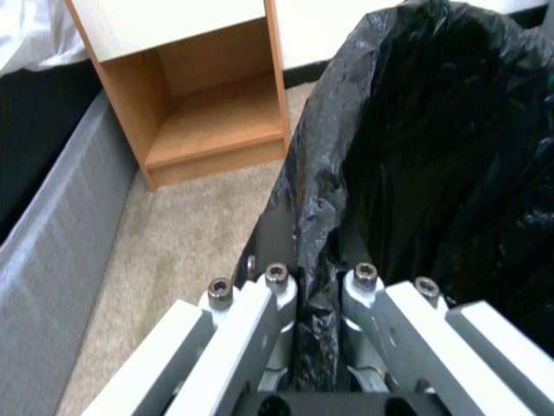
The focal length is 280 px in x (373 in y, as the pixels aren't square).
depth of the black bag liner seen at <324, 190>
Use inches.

The black bag liner seen at <324, 190> sits about 4.2 in away.

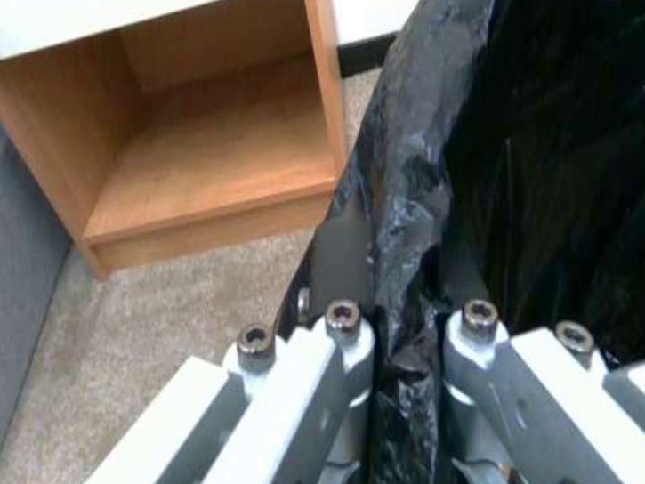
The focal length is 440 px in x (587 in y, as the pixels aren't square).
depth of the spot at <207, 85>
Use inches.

The spot at <207, 85> sits about 31.8 in away.

